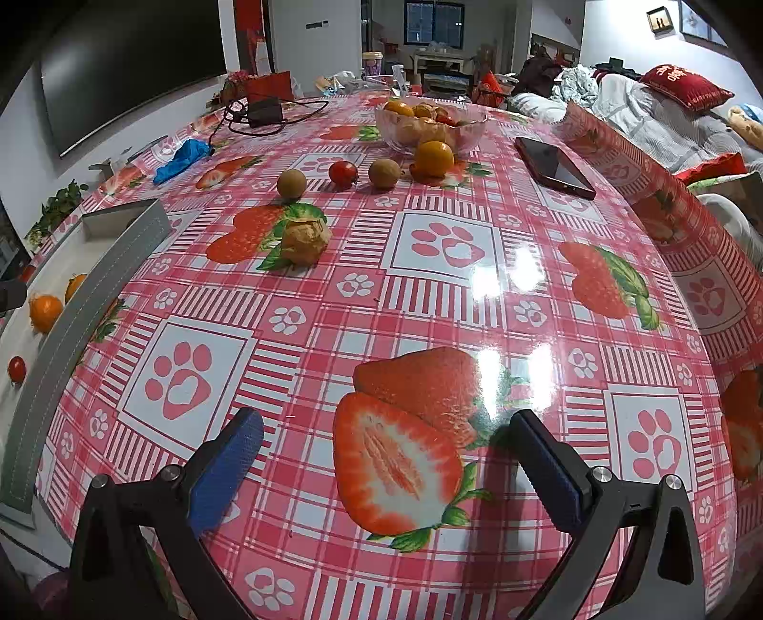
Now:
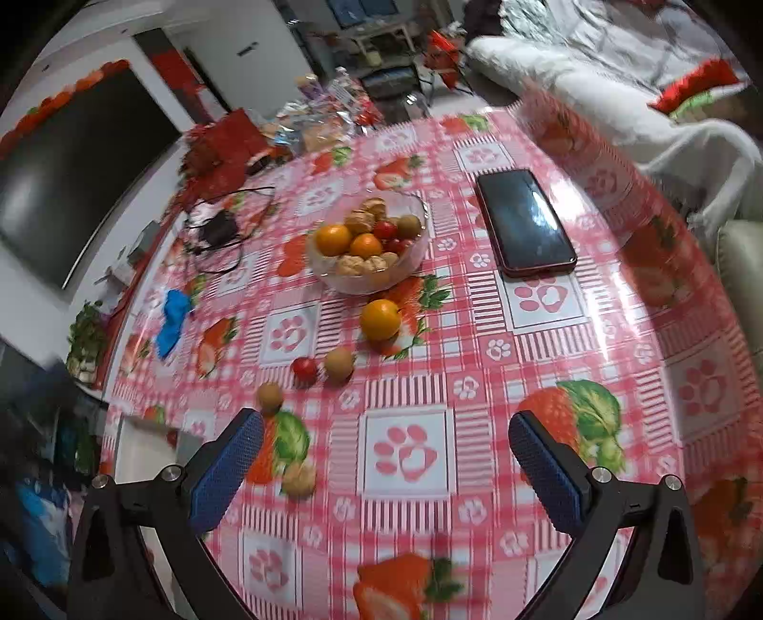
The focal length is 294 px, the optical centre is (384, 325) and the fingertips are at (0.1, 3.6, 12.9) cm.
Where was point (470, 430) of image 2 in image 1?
[518, 245]
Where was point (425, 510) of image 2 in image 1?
[473, 298]
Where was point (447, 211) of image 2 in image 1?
[490, 144]
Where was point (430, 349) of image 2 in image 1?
[475, 192]
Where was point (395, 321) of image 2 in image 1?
[449, 160]
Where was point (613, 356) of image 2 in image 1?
[631, 250]
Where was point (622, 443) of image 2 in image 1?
[652, 305]
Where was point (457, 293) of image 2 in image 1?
[499, 175]
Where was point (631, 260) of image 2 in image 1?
[637, 213]
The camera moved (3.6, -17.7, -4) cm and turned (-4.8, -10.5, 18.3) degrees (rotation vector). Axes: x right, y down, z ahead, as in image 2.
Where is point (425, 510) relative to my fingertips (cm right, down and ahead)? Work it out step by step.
Same point in image 1: (473, 298)
Lens distortion: too large to triangulate
Estimated depth ≈ 17.9 cm
Right of the camera ≈ 2.9 cm
Down from the camera ≈ 13.2 cm
From the fingertips = (right, down, depth) − fingertips = (2.9, 13.2, 17.9) − (0.1, 3.6, 12.9) = (2.8, 9.6, 5.0) cm
If I closed now, would that point be between the fingertips? no
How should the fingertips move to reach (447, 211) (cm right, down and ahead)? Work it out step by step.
Same point in image 1: (490, 144)
Lens distortion: too large to triangulate
Estimated depth ≈ 31.5 cm
Right of the camera ≈ 7.2 cm
Down from the camera ≈ -13.1 cm
From the fingertips = (right, down, depth) − fingertips = (7.2, -13.1, 31.5) − (0.1, 3.6, 12.9) = (7.1, -16.7, 18.6) cm
If I closed now, would that point be between the fingertips? no
